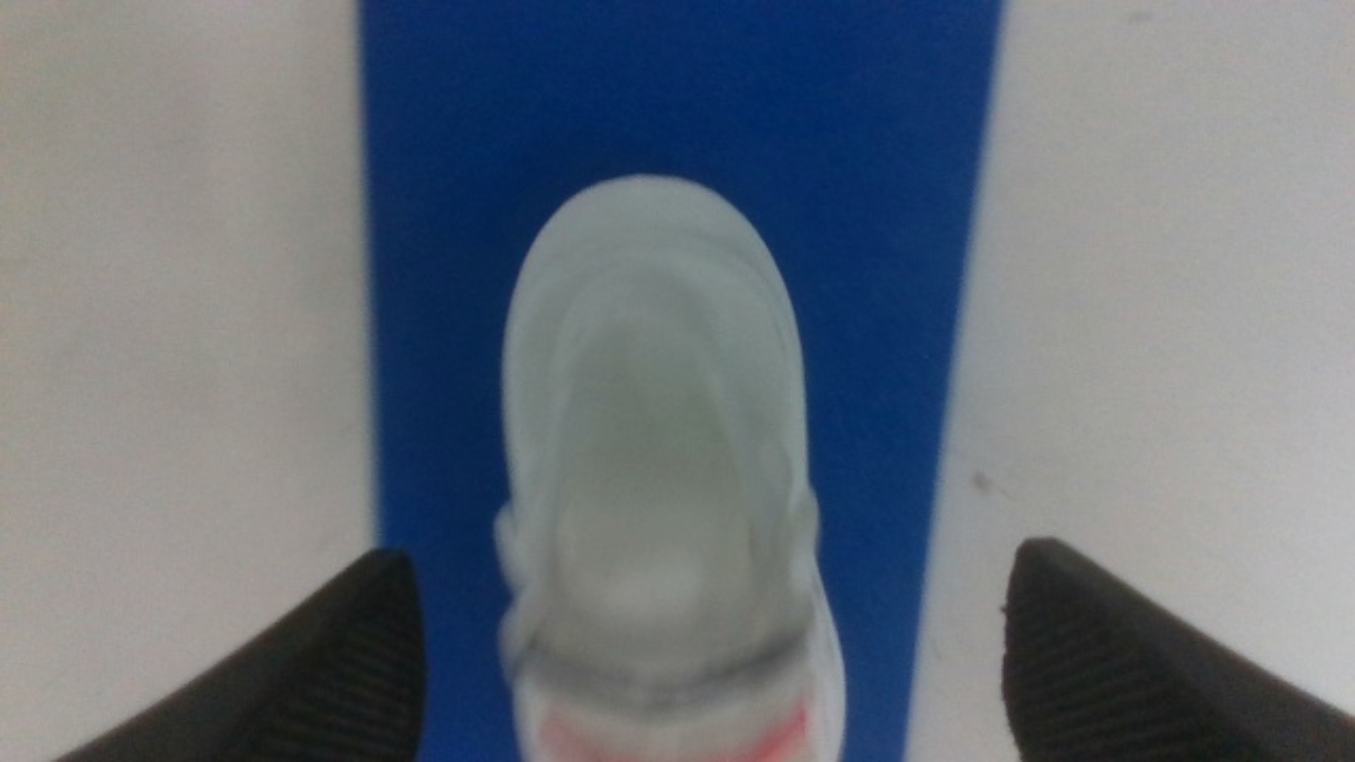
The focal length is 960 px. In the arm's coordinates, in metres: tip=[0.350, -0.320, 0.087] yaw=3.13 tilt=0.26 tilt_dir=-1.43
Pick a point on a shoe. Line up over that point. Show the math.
Shoe: at (659, 487)
Where the gripper would land: (719, 525)
Gap right in the picture ≈ -0.010 m
Gap up in the picture ≈ 0.007 m
Picture right, in the arm's axes = (cos(yaw), sin(yaw)) = (cos(3.13), sin(3.13)) = (-1.000, 0.012)
Picture up, in the arm's axes = (-sin(yaw), cos(yaw)) = (-0.012, -1.000)
Move = gap right * picture right + gap up * picture up = -0.010 * (-1.000, 0.012) + 0.007 * (-0.012, -1.000) = (0.010, -0.007) m
Target = tip + move = (0.350, -0.320) + (0.010, -0.007) = (0.360, -0.327) m
Length of the move = sqrt(0.010^2 + (-0.007)^2) = 0.012 m
Lined up to begin with (within 0.02 m)? 0.012 < 0.02, so yes
